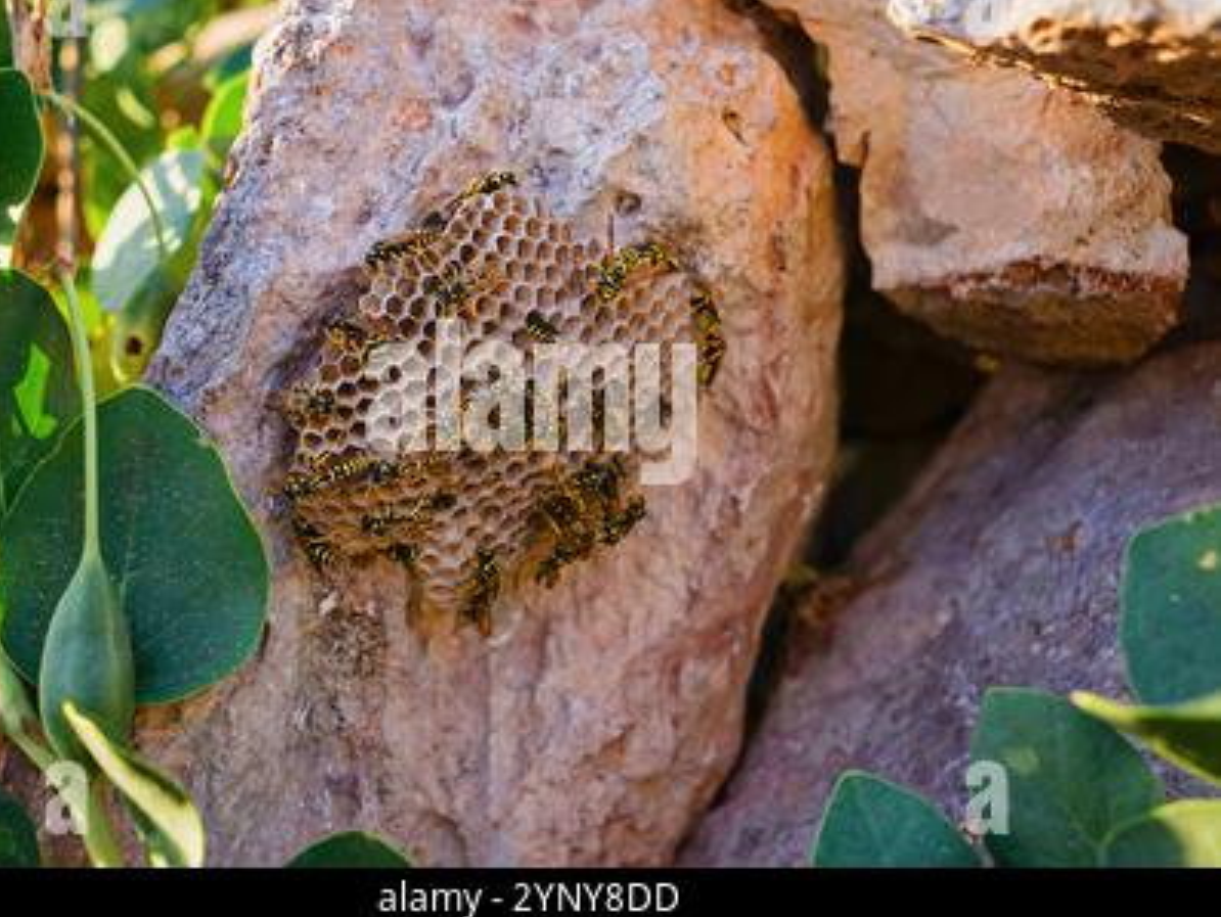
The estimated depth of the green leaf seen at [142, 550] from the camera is 49.7 cm.
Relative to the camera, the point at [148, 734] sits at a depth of 51.9 cm.
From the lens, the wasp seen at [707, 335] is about 56.3 cm away.
